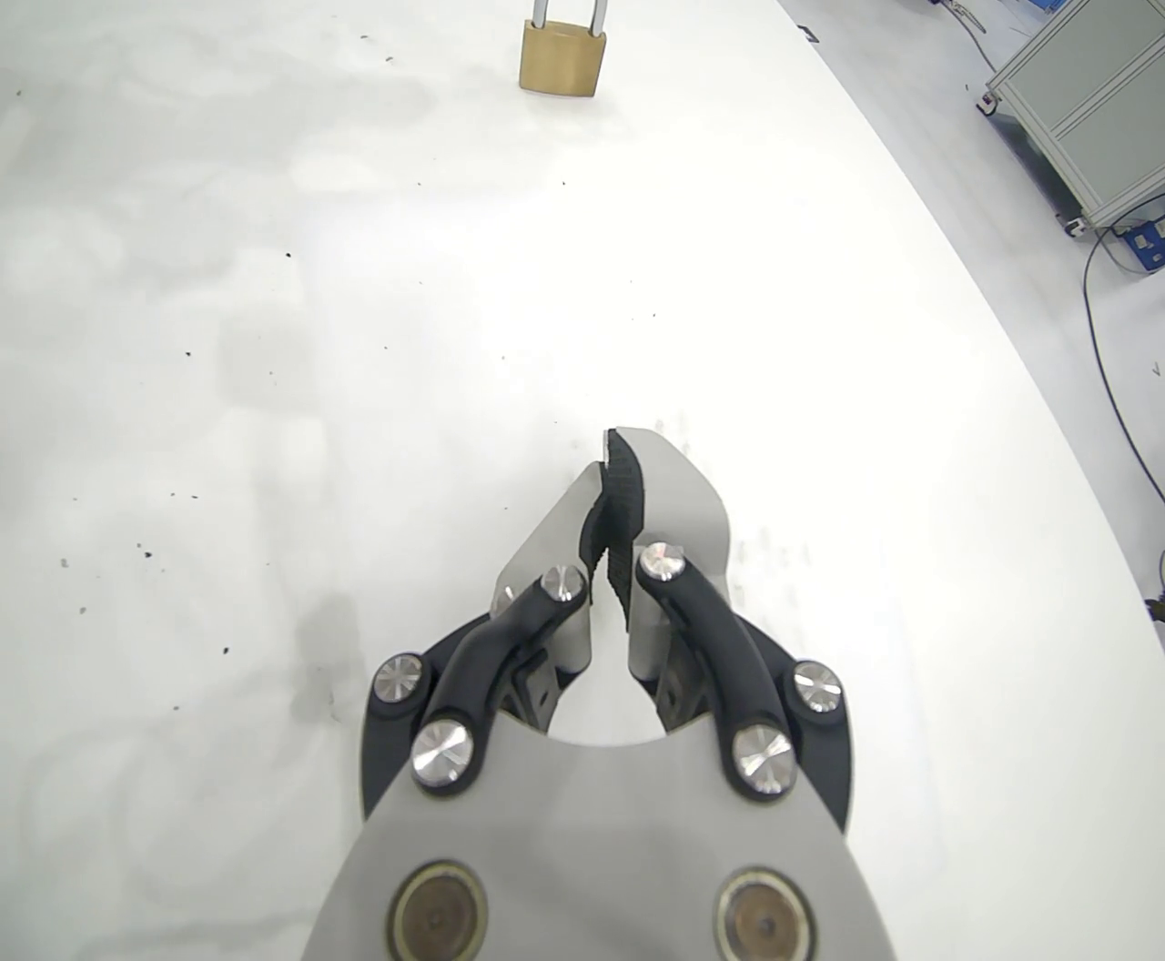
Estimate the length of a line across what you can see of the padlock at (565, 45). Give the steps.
True size ≈ 4.5 cm
Edge pixels: (522, 41), (604, 49)
Size in the image = √((604 − 522)² + (49 − 41)²) = 82 px
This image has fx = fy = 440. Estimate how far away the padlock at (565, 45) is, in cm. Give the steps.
Distance from the camera = focal length × true size / size in the image = 440 × 4.5 / 82 = 24.1 cm
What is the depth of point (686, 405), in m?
0.199
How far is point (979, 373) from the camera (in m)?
0.255
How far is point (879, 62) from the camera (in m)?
1.847
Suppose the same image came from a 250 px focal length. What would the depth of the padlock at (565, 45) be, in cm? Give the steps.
Distance from the camera = focal length × true size / size in the image = 250 × 4.5 / 82 = 13.7 cm
